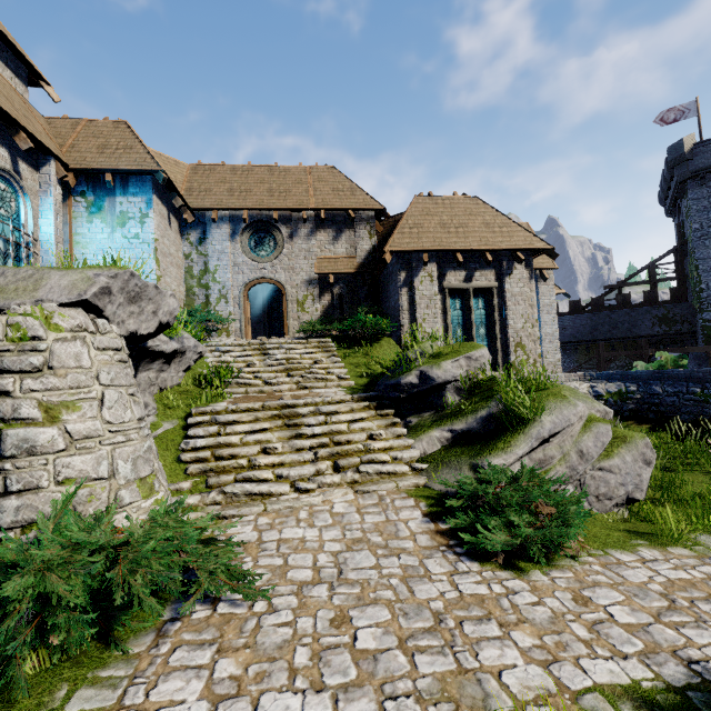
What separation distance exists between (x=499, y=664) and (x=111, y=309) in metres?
6.51

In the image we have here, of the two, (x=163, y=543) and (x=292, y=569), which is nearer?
(x=163, y=543)

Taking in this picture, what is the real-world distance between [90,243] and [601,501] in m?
17.0

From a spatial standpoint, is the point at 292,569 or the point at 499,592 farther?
the point at 292,569

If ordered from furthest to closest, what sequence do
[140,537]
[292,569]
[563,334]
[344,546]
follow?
1. [563,334]
2. [344,546]
3. [292,569]
4. [140,537]

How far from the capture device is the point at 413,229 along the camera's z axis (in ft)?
47.9

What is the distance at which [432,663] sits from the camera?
3.16 metres

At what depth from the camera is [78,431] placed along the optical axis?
14.4 feet

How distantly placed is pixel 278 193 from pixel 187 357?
10.5 meters

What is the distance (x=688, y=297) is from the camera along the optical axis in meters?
33.1

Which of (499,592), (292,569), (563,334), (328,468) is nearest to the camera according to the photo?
(499,592)

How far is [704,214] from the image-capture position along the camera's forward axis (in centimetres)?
2877

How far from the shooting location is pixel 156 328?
6707 mm

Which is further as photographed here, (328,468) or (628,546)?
(328,468)

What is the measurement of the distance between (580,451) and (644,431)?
9827mm

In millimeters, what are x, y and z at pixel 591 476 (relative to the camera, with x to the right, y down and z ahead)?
(4827, 2465, 7270)

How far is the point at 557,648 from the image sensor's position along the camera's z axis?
11.0 feet

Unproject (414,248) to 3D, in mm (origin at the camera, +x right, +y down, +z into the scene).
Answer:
(2312, -4170, 13828)

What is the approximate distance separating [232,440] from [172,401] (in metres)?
2.45

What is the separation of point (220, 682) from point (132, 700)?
64 centimetres

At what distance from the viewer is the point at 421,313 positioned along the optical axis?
14055mm

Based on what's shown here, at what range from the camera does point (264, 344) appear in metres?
12.4

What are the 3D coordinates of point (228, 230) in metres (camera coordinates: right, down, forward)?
(-5.77, -5.67, 16.12)
